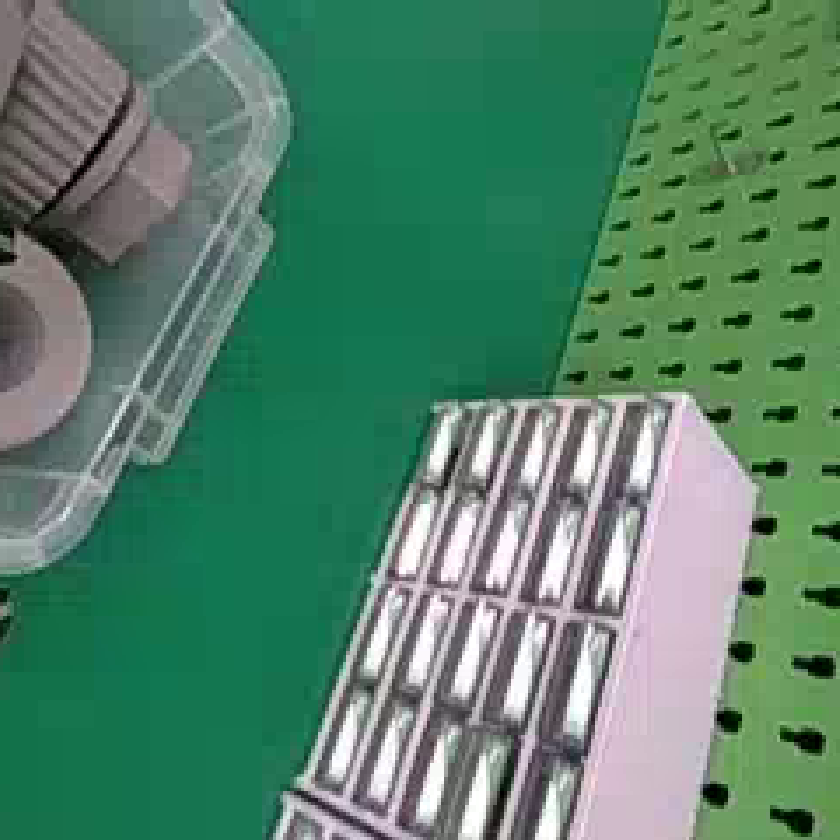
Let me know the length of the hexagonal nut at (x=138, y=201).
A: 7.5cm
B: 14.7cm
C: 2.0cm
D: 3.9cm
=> A: 7.5cm
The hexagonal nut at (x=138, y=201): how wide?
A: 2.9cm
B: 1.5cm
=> A: 2.9cm
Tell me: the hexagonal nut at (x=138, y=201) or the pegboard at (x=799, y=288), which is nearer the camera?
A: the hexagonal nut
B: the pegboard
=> A: the hexagonal nut
